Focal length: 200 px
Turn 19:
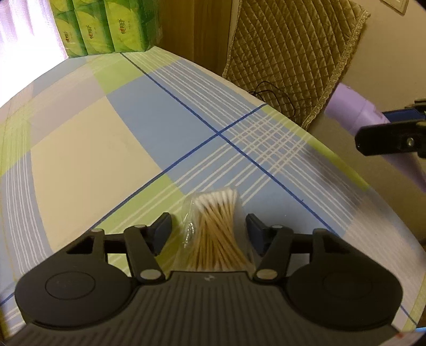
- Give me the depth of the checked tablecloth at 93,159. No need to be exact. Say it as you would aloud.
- Twenty centimetres.
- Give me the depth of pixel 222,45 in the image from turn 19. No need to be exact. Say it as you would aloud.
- Seventy-five centimetres.
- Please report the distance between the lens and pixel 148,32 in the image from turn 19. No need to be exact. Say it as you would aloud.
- Thirty-one centimetres.
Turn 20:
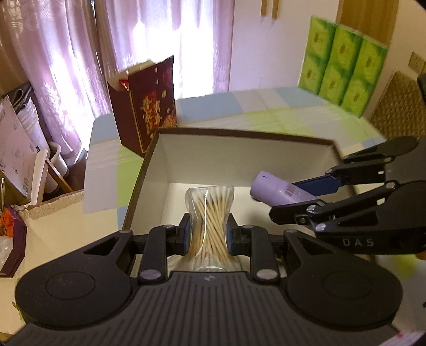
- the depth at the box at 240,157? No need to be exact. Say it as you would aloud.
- Twenty-seven centimetres.
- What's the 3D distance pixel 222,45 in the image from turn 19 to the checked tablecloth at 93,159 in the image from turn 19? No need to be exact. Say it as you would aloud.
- Seventy-nine centimetres.
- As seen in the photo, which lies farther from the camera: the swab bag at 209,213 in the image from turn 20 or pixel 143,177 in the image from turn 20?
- Pixel 143,177 in the image from turn 20.
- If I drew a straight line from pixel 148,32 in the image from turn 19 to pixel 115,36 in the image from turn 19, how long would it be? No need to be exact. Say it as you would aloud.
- Seven centimetres.
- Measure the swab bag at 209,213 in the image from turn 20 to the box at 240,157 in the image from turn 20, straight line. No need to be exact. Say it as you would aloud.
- Fifteen centimetres.
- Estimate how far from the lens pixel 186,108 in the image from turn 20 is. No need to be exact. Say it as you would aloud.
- Forty-seven centimetres.
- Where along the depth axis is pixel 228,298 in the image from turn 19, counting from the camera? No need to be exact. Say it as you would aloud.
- Five centimetres.
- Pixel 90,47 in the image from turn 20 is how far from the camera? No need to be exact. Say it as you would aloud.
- Eighty-six centimetres.
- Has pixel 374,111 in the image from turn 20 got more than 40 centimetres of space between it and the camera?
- Yes.
